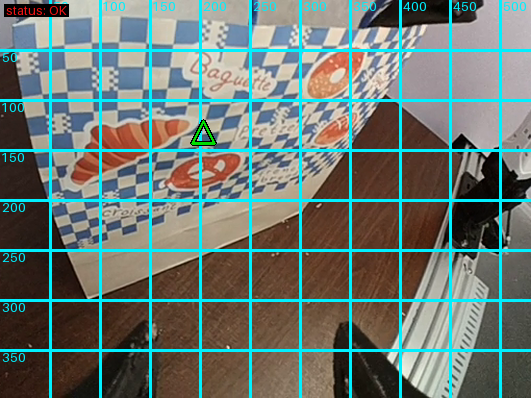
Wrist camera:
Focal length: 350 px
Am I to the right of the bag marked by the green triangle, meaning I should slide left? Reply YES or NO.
YES
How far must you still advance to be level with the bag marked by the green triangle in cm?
12.4 cm
